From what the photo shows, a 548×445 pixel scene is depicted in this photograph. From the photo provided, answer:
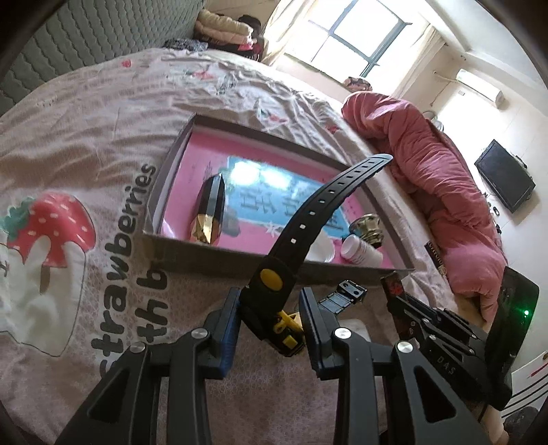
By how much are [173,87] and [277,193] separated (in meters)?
0.366

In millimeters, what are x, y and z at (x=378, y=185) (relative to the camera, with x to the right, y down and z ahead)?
(250, -128, 435)

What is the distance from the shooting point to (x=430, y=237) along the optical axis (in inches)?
20.60

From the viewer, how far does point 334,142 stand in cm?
52.2

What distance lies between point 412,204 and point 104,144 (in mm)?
832

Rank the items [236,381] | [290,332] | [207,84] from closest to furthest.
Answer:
[290,332] → [236,381] → [207,84]

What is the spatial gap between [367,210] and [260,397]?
311mm

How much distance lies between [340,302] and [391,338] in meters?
0.131

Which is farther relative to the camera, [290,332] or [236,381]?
[236,381]

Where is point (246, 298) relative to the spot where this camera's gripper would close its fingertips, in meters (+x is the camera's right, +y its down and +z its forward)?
(-0.012, -0.007, -0.033)

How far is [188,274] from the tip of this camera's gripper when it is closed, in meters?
0.064

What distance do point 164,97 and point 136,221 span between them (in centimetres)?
30.3

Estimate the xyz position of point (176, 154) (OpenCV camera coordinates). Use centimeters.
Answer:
(-10.2, -9.1, 19.5)

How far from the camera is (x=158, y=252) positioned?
124 millimetres

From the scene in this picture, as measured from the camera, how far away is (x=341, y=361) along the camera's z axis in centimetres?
6.4

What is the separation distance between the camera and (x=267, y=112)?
43.7 centimetres

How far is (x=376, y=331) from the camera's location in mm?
195

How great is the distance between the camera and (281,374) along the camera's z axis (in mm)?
132

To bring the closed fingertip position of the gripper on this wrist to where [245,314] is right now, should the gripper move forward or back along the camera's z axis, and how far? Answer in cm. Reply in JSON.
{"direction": "back", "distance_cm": 3.4}

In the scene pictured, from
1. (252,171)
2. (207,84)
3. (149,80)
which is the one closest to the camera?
(252,171)

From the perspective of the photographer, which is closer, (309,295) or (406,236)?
(309,295)

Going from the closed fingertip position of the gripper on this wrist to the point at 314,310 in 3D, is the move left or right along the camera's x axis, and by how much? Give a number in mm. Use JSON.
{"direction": "right", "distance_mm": 20}

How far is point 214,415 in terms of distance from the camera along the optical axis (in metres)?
0.095

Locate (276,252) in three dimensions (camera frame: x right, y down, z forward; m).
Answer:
(0.002, 0.005, 0.091)

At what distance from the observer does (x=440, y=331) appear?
0.127 m

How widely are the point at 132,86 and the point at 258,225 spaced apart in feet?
1.328

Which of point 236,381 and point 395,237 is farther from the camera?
point 395,237
